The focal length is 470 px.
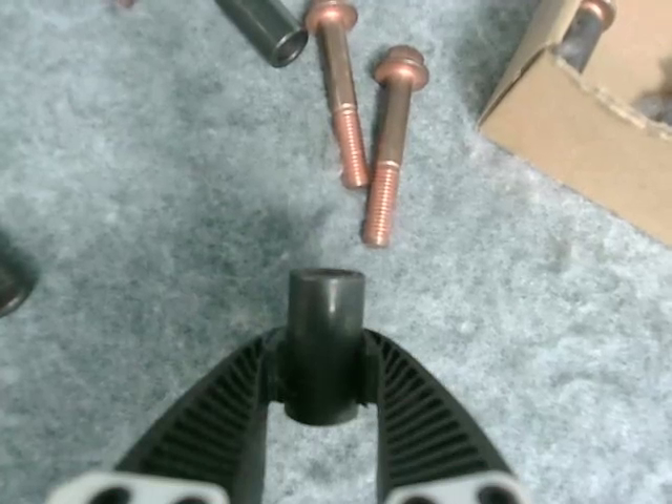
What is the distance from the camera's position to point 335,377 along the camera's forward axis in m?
0.108

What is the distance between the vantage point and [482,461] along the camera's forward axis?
0.263 ft

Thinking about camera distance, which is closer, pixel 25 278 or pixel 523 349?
pixel 25 278

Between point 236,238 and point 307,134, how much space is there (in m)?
0.046

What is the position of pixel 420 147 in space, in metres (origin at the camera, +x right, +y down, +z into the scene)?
(0.027, -0.039, 0.176)

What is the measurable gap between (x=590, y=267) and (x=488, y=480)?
0.124 m

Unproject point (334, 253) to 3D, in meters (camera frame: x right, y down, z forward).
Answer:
(-0.005, 0.000, 0.160)

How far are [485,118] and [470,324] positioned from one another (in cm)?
7.7

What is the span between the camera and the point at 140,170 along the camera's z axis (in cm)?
15.6

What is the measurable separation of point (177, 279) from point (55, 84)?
0.079 meters

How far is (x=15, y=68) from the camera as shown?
6.19 inches

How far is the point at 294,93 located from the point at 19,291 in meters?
0.108

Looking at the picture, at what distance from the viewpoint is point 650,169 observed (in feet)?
0.503

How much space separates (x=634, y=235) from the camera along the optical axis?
0.182 m

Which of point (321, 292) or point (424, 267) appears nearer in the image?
point (321, 292)

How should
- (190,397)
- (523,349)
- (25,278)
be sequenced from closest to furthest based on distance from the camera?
(190,397) → (25,278) → (523,349)

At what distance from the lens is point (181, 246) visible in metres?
0.152

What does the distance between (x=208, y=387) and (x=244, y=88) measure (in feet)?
0.377

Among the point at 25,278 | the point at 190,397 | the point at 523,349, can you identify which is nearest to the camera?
the point at 190,397

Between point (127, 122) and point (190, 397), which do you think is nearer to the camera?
point (190, 397)

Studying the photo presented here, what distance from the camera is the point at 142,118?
16.1 cm

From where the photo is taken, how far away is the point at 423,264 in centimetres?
16.4

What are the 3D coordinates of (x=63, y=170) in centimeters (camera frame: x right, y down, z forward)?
(-9.1, -2.6, 15.2)
